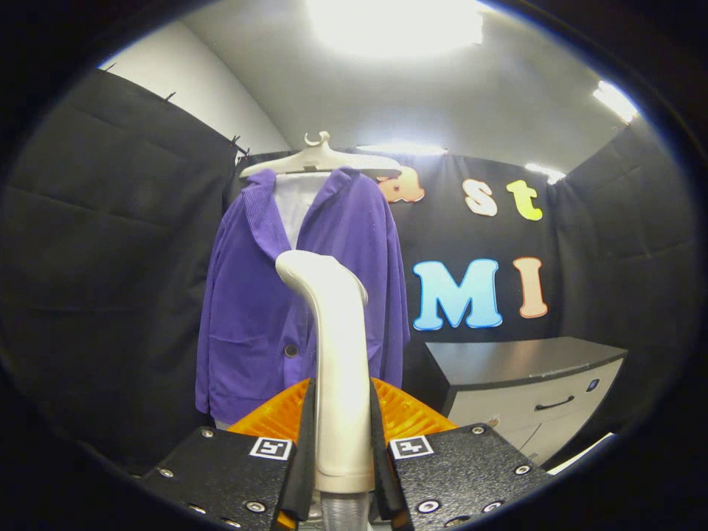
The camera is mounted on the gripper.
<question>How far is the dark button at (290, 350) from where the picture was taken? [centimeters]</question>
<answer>33.9 cm.</answer>
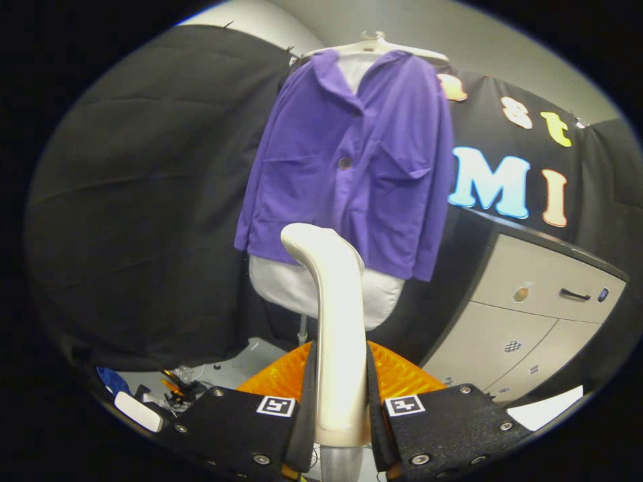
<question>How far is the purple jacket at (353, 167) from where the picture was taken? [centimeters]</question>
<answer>33.5 cm.</answer>
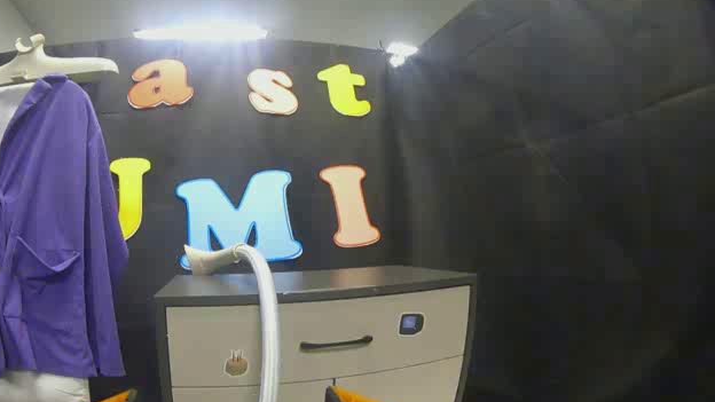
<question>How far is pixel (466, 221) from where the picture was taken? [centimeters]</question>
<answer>111.9 cm.</answer>
